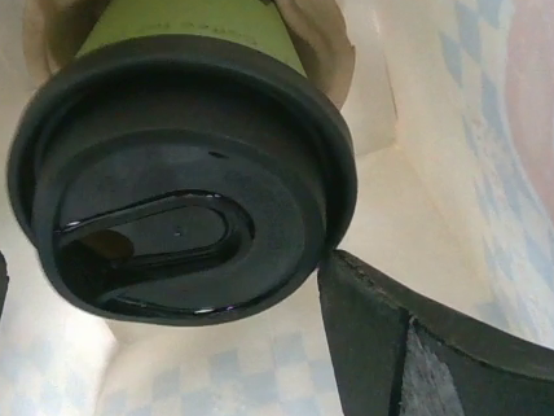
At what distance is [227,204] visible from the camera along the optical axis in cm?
12.1

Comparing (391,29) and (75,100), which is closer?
(75,100)

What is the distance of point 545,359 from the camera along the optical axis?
8.1 centimetres

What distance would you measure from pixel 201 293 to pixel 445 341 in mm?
67

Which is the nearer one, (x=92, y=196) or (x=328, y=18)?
(x=92, y=196)

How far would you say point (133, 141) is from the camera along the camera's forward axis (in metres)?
0.107

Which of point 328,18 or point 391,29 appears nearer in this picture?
point 328,18

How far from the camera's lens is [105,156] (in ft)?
0.356

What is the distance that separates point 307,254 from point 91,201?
0.167 feet

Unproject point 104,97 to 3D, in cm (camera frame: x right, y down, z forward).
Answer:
(-3.7, -2.3, 11.5)

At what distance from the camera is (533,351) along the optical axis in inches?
3.33

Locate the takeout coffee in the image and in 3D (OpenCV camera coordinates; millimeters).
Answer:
(189, 20), at (-21, -45, 133)

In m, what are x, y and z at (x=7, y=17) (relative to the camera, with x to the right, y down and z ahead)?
(-0.112, -0.079, 0.217)

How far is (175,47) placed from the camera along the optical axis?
0.114 meters

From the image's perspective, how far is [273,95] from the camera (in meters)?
0.121

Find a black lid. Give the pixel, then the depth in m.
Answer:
(183, 188), 0.117 m

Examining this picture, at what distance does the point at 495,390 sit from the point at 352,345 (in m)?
0.055

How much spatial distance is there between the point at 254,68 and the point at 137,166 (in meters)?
0.032

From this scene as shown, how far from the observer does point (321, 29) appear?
19.1cm
